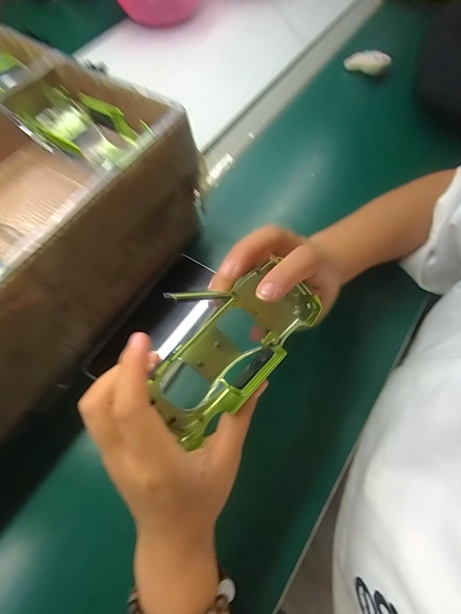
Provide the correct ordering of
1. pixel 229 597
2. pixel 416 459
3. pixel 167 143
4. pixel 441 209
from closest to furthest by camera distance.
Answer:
1. pixel 229 597
2. pixel 416 459
3. pixel 167 143
4. pixel 441 209

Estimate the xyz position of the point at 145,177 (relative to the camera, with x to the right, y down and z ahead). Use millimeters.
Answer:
(-70, -107, 245)

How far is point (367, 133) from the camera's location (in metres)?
0.702

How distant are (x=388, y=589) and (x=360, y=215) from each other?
30.1 centimetres

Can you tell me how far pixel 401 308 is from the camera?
0.366 metres

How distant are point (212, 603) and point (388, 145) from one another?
0.905m

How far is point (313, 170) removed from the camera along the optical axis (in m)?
0.869

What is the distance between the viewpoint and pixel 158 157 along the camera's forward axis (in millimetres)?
240

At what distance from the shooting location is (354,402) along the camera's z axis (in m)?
0.430

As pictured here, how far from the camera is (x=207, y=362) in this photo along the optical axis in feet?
0.688

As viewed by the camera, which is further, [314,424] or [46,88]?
[314,424]

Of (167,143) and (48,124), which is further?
(48,124)

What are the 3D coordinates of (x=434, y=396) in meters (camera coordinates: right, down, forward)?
(0.149, 0.065, 0.215)

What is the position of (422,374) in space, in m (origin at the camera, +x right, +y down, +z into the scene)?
(0.158, 0.056, 0.244)

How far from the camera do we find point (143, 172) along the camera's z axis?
239 millimetres

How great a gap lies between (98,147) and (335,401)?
43.7cm

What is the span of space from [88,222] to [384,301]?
33.8 centimetres

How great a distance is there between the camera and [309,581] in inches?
14.76

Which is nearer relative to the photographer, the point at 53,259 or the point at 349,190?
the point at 53,259

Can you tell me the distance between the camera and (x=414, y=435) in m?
0.218

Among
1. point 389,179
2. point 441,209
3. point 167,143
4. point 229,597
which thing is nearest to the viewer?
point 229,597

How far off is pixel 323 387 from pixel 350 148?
63.1cm
